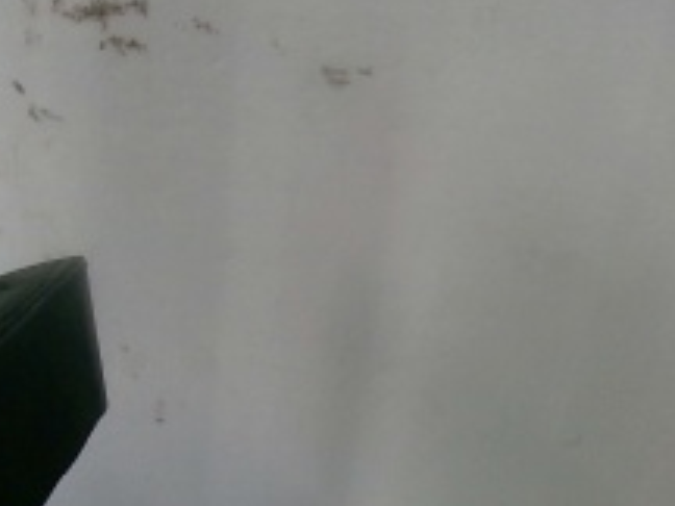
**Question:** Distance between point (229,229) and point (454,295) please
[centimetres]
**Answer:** My estimate is 8.3 cm.

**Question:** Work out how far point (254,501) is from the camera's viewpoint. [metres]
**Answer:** The camera is 0.275 m from point (254,501).

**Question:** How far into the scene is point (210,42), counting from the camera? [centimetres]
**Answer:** Point (210,42) sits about 21.9 cm away.

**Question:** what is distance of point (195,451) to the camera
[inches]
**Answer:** Approximately 10.5 in.

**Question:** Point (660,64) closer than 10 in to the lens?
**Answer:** yes

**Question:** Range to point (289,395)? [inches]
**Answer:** Somewhere near 10.2 in.

